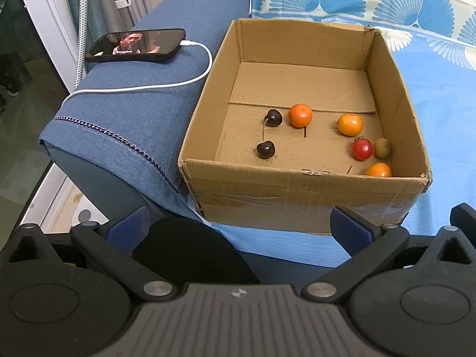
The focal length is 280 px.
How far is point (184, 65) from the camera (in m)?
0.376
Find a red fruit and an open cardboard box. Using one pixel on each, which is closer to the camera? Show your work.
Red fruit: at (362, 148), depth ≈ 37.1 cm
Open cardboard box: at (302, 190), depth ≈ 28.4 cm
Comparison: 28.4 < 37.1
Closer to the camera: open cardboard box
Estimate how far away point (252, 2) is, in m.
0.712
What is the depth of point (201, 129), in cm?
35.1
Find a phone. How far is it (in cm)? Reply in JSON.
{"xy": [136, 44], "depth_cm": 38.3}
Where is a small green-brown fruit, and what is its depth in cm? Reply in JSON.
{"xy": [383, 147], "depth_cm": 36.7}
